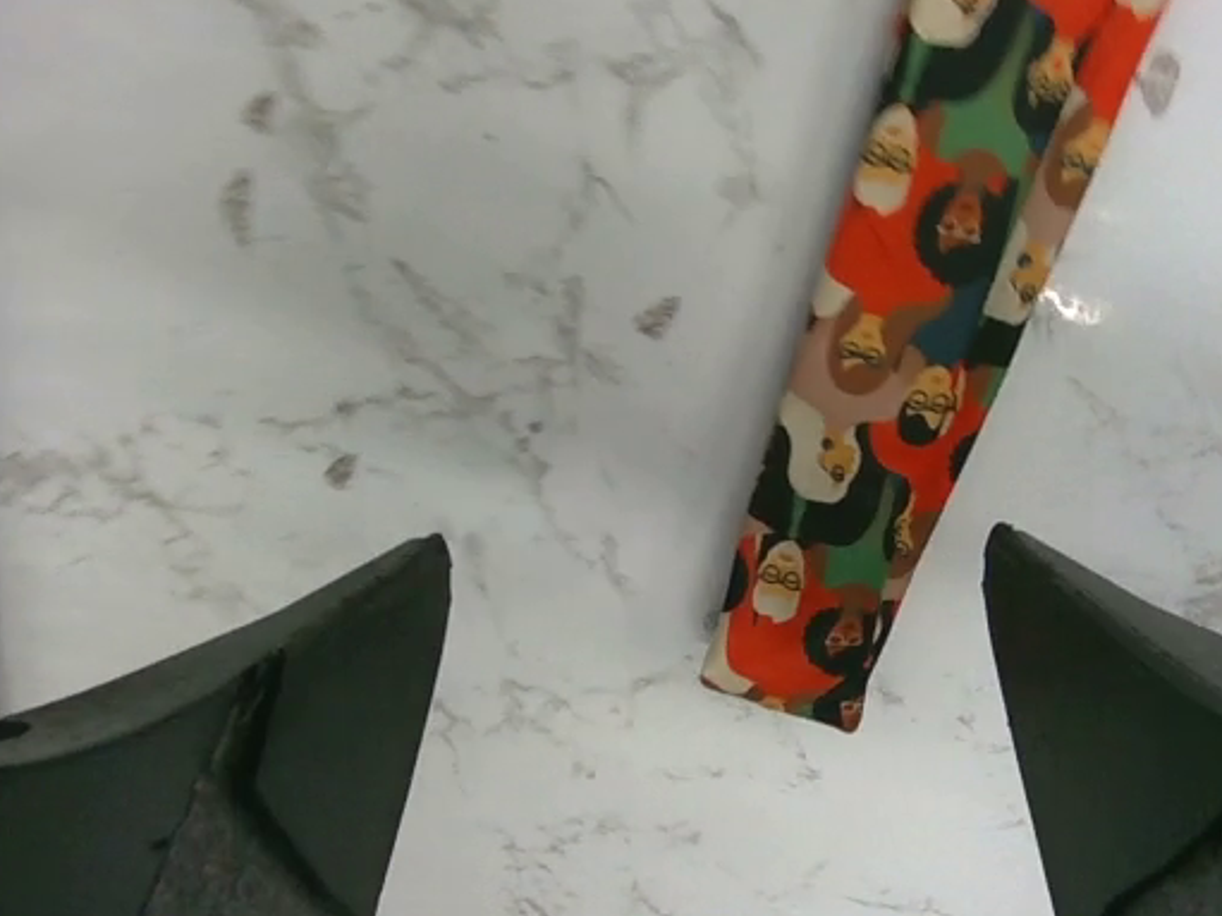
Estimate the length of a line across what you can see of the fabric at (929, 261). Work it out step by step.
Real size ≈ 4.0 cm
Opposite edges: (837, 227), (1034, 300)
Size in the image = √((1034 − 837)² + (300 − 227)²) = 210 px
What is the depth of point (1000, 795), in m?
0.236
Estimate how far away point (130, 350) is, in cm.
21.2
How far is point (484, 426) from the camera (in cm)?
21.0
